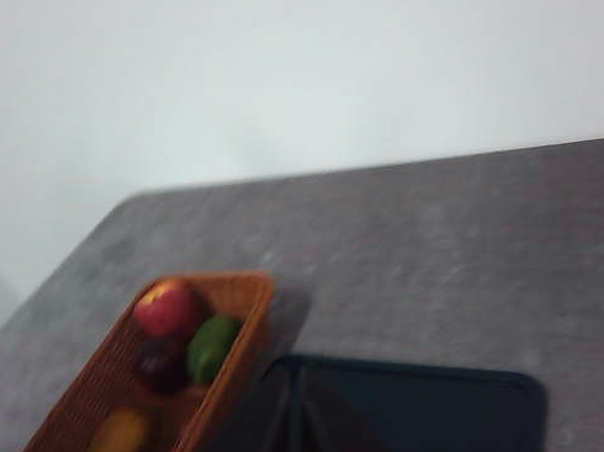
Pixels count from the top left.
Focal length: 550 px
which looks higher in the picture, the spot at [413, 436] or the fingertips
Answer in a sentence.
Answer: The fingertips are higher in the picture.
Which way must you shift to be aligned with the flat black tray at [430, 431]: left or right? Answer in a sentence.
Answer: For the flat black tray at [430, 431], it's right.
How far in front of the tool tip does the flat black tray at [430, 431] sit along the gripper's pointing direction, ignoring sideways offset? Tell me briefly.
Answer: Something like 27.9cm.
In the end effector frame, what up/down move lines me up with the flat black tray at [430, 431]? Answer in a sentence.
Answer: Offset is 23.9cm down.
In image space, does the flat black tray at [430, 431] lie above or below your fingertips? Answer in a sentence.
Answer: In the picture, the flat black tray at [430, 431] is below the fingertips.
